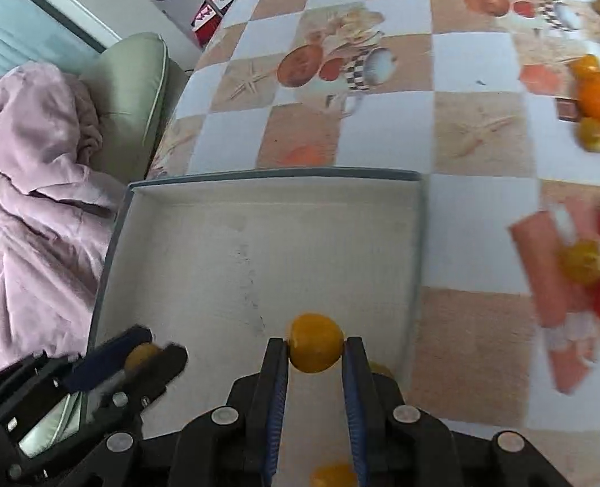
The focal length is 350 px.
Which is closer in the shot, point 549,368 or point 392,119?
point 549,368

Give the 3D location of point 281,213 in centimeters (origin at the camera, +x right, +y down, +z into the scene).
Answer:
(-1.1, -1.9, 21.5)

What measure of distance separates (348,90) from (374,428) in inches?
8.95

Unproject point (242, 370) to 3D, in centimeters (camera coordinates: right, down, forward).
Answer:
(-3.4, 7.4, 19.2)

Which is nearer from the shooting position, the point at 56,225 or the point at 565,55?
the point at 565,55

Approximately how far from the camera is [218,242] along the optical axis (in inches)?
9.03

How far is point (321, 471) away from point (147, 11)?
56.68 inches

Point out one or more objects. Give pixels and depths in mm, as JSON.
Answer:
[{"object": "orange-yellow fruit", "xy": [314, 341], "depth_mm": 116}]

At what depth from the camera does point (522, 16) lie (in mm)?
193

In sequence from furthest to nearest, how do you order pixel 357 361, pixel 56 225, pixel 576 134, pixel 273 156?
pixel 56 225
pixel 273 156
pixel 576 134
pixel 357 361

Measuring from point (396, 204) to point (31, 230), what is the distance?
1.795 feet

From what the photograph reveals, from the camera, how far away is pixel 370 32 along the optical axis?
0.25 metres

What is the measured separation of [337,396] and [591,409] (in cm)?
13.6

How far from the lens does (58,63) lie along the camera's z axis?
77.7cm

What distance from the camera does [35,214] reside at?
42.6cm

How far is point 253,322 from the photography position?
0.20 meters

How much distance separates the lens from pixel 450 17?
22.1 cm

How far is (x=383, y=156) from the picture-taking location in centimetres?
20.7
